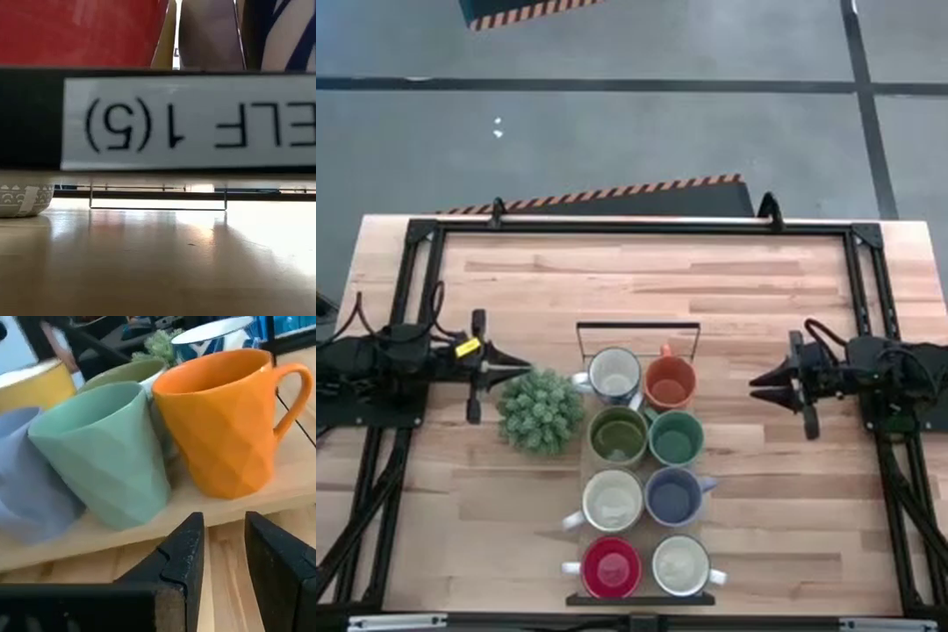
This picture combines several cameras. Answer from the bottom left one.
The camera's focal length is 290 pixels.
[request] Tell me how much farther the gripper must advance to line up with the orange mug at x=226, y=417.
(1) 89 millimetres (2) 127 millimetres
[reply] (1) 89 millimetres
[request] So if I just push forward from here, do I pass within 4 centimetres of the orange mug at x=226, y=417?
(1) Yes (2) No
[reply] (1) Yes
